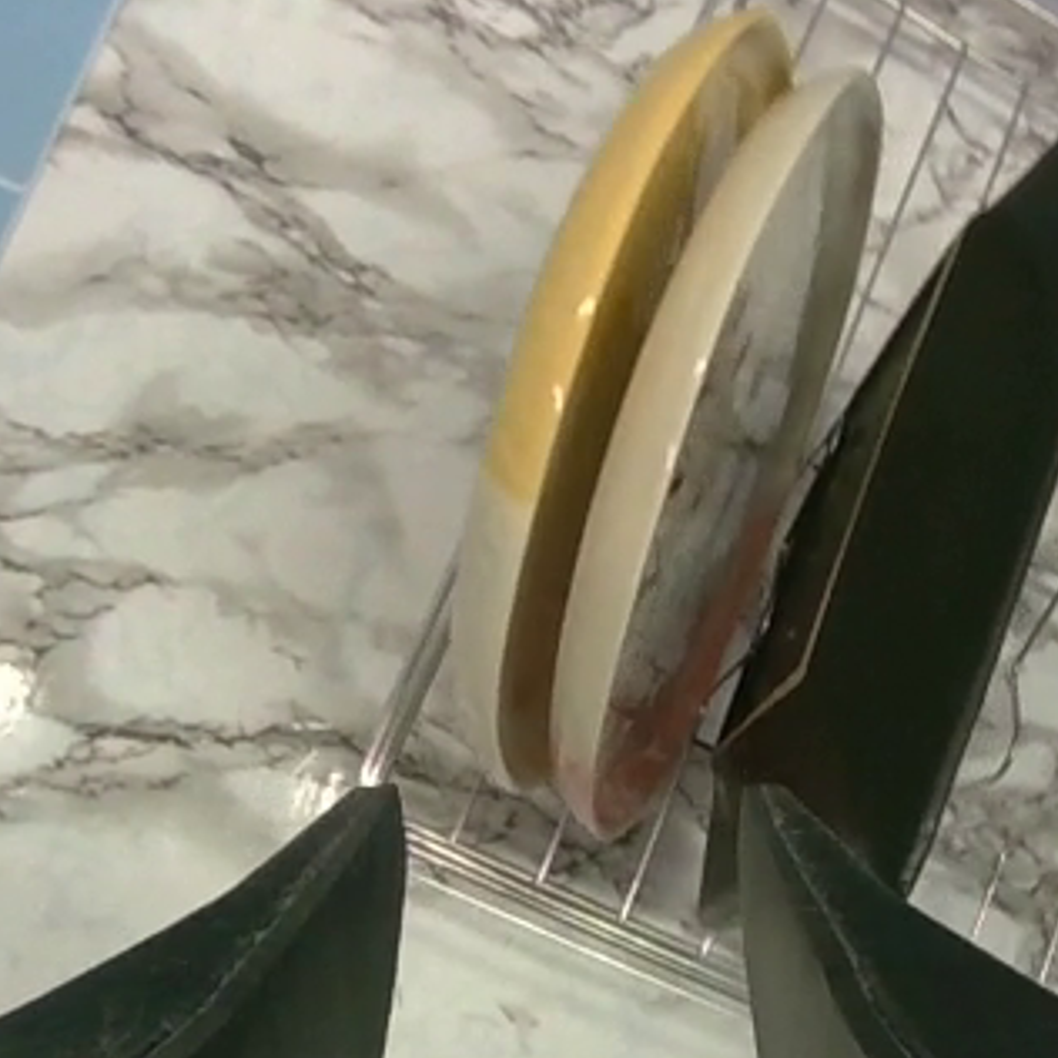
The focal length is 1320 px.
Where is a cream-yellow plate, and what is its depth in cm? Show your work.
Pixel: (704, 95)
Opposite edges: (468, 739), (718, 22)
Size in pixels = sqrt((718 - 468)^2 + (739 - 22)^2) = 759 px
Real size: about 16.6 cm
Depth = focal length * real size / size in pixels = 1320 * 16.6 / 759 = 28.9 cm
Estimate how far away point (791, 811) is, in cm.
13.5
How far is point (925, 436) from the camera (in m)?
0.28
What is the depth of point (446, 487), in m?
0.45
